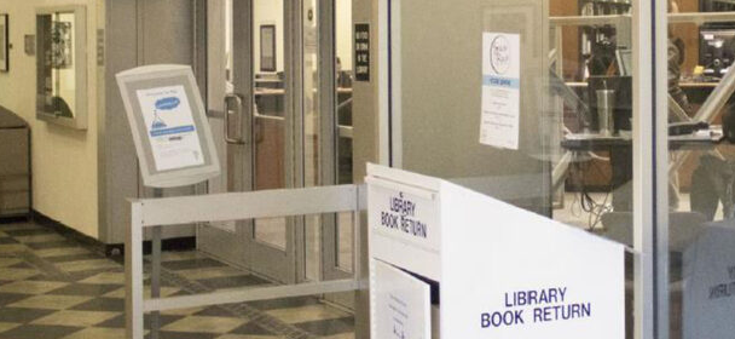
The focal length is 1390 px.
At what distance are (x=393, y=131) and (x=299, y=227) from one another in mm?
2350

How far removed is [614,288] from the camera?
3.25 meters

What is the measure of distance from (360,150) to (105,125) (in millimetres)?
4069

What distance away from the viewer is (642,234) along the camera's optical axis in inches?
145

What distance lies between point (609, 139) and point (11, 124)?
27.3 ft

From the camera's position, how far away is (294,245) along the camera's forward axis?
25.7 ft

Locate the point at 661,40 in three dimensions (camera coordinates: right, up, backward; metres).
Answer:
(0.79, 0.34, -3.66)

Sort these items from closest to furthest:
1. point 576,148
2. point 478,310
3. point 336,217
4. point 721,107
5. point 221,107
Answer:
point 478,310 < point 721,107 < point 576,148 < point 336,217 < point 221,107

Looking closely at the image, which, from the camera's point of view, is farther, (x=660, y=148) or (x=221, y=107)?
(x=221, y=107)

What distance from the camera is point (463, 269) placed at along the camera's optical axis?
9.84 ft

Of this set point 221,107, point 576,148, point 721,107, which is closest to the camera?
point 721,107

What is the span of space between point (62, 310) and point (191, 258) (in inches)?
66.3

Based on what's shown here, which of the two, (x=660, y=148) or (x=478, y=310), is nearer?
(x=478, y=310)

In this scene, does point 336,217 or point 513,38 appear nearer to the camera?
point 513,38

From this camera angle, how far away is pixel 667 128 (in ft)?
12.0

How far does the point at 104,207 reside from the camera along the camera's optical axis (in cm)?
953

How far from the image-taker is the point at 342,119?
287 inches

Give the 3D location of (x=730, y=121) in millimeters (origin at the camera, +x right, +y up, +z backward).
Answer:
(953, 125, -3590)

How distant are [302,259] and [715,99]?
443 centimetres

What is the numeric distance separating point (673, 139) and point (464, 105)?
158 cm

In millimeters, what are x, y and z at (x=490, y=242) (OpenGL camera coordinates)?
(268, -160, -3035)

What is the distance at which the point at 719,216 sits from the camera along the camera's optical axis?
365 cm

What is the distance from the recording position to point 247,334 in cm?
683
